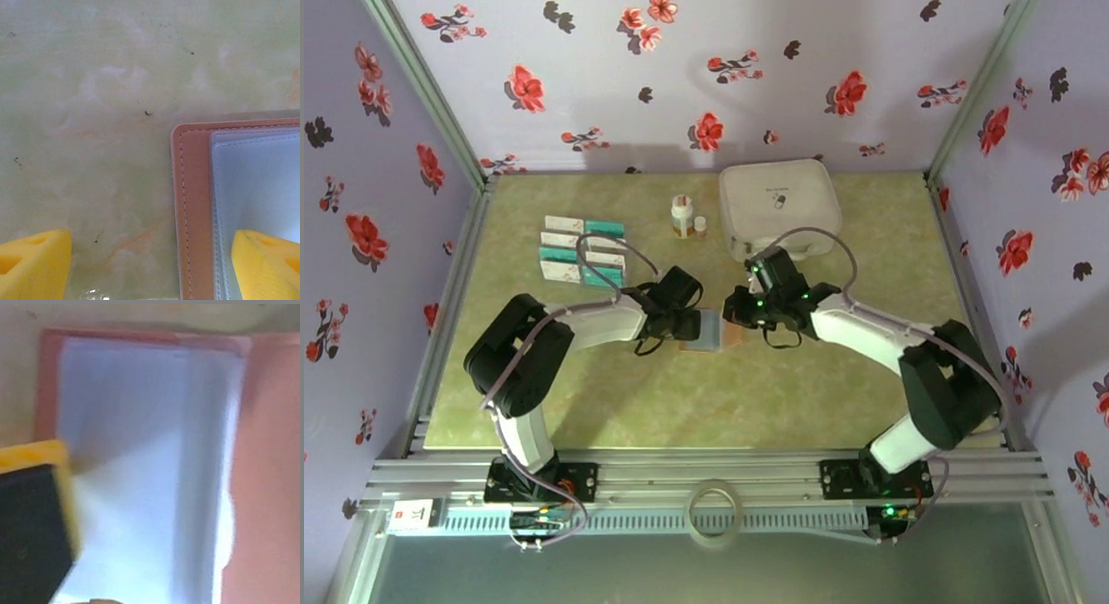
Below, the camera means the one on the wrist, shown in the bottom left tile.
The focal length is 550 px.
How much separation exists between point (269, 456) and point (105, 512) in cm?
6.8

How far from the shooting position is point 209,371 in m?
0.175

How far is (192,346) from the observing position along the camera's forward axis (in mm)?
177

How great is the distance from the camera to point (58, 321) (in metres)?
0.204

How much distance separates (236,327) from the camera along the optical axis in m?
0.170

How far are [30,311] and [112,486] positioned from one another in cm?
7.7

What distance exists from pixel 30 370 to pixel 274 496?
10.9 cm

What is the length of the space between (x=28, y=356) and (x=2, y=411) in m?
0.027

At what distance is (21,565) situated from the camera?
0.153m

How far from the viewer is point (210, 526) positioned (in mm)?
181

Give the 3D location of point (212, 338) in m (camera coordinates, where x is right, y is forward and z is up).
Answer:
(0.019, 0.174, 0.037)

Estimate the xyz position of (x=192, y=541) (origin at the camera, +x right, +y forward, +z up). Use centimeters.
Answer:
(1.3, 18.4, -2.8)

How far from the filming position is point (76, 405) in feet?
0.666

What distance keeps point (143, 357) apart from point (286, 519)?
72 mm

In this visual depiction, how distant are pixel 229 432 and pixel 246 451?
0.033ft

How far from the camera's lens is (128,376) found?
191 mm

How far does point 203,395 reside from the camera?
0.580 ft

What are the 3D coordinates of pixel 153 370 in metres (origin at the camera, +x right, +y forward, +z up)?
(0.001, 0.185, 0.028)
